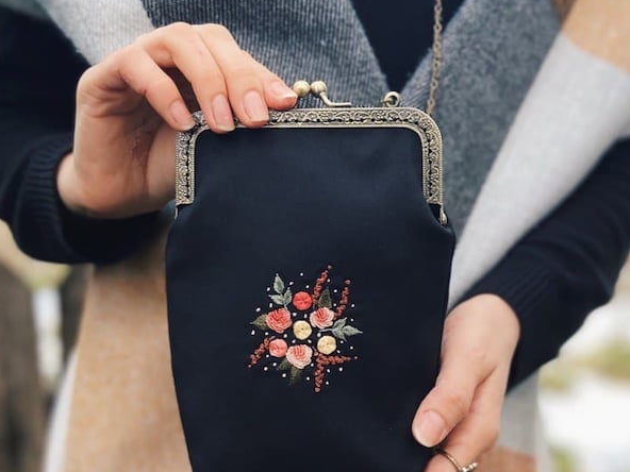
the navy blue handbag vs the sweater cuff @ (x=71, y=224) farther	the sweater cuff
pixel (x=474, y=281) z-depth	93 cm
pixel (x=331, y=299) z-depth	78 cm
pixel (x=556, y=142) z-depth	96 cm
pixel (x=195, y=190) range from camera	79 cm
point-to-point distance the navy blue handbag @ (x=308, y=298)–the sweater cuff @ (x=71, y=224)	20 cm
